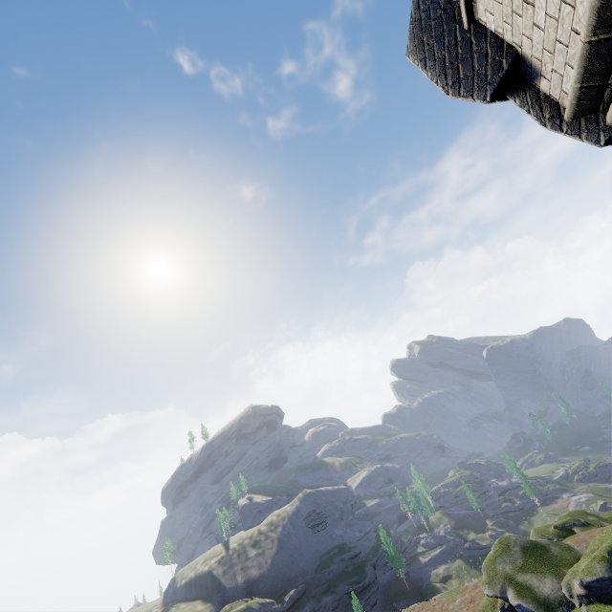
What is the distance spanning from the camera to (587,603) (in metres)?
24.0

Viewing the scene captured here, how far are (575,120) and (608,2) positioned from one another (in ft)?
4.44

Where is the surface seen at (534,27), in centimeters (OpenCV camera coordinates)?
(220, -269, 296)

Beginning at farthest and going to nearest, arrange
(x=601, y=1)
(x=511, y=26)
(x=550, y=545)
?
1. (x=550, y=545)
2. (x=511, y=26)
3. (x=601, y=1)

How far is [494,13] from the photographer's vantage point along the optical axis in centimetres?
332

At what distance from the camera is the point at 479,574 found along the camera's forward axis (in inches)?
3059

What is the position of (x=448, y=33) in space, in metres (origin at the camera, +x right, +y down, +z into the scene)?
(1.88, -3.58, 4.02)

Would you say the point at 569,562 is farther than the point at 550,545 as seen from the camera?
No

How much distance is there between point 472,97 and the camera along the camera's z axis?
13.1 feet

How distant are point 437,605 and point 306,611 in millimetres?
49241

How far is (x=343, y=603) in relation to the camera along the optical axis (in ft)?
255

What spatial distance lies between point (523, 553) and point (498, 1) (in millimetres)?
42811

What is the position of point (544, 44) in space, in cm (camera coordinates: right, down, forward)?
(233, -255, 299)

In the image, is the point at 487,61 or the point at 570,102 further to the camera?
the point at 487,61

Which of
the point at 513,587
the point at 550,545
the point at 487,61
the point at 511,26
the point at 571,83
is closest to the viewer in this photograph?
the point at 571,83

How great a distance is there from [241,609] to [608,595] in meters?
75.4

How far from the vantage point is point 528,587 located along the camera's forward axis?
2717 cm

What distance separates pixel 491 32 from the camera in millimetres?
3557

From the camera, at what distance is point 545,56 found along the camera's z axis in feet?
10.1

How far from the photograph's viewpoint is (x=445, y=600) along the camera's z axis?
41250mm

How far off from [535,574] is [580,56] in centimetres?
4098

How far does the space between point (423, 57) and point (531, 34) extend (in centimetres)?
178

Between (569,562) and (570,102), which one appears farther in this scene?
(569,562)
